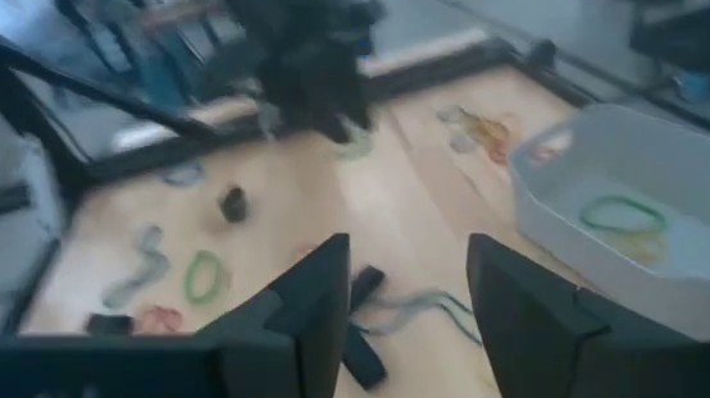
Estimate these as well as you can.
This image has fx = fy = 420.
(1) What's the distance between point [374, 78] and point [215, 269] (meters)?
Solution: ~0.426 meters
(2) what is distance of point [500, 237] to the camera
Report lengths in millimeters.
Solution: ~409 millimeters
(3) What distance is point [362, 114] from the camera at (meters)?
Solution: ~0.346 meters
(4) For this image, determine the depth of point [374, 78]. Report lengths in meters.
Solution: ~0.716 meters
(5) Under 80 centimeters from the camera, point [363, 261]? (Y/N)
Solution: Y
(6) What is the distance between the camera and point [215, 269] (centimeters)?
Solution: ~46.1 centimeters
